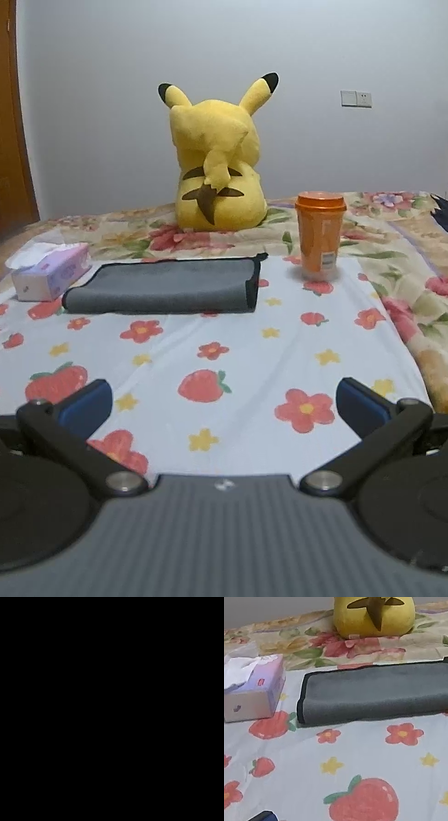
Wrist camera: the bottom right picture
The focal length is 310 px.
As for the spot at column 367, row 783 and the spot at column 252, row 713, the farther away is the spot at column 252, row 713.
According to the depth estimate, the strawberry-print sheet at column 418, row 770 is 14.2 inches from the camera.
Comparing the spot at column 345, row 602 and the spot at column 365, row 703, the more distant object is the spot at column 345, row 602.
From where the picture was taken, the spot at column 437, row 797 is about 12.6 inches away.
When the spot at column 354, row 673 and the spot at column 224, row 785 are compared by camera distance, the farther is the spot at column 354, row 673.
